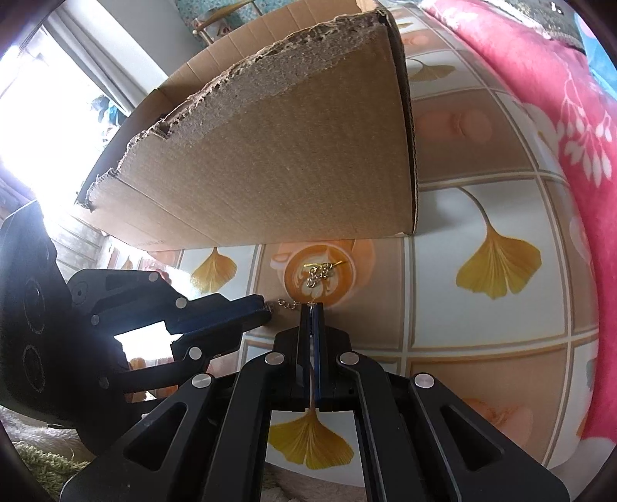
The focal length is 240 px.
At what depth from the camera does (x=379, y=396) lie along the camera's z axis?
0.200ft

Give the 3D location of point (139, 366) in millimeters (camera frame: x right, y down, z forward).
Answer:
(-180, 113, 172)

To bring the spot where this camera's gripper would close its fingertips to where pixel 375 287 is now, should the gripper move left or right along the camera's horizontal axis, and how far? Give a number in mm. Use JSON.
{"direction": "right", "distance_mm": 31}

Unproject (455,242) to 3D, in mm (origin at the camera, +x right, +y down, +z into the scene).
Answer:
(76, -7, 113)

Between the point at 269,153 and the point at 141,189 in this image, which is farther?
the point at 141,189

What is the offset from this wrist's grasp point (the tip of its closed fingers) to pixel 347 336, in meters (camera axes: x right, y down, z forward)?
(0.013, -0.001, -0.029)

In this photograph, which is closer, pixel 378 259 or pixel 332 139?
pixel 332 139

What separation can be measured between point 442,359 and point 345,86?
118 mm

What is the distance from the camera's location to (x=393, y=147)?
6.9 cm

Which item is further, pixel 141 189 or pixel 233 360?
pixel 233 360

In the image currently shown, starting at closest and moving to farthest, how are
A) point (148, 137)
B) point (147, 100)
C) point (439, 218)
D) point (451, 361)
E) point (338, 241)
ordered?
point (148, 137)
point (451, 361)
point (439, 218)
point (338, 241)
point (147, 100)

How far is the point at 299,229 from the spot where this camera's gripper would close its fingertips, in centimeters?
5.2

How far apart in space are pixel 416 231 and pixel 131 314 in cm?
16.9

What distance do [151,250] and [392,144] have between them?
0.26 m

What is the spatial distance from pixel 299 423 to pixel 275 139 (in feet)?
0.45

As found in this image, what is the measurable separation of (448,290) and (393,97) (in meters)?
0.10

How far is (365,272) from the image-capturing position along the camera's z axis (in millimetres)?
130

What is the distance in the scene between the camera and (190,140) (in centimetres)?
7.0

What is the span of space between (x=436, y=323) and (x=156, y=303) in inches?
5.94

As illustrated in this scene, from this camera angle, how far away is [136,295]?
0.366 ft

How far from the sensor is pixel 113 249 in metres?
0.30

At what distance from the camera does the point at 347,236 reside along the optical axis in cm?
13.8

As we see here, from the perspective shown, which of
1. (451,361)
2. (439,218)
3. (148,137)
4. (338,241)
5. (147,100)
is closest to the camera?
(148,137)

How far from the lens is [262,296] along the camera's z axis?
13.7 centimetres

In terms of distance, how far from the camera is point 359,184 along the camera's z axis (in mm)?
90

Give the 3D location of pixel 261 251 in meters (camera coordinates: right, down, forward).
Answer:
(-0.038, -0.003, 0.164)

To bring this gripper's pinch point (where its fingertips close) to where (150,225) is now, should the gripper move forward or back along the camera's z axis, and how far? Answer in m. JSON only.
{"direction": "forward", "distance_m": 0.023}
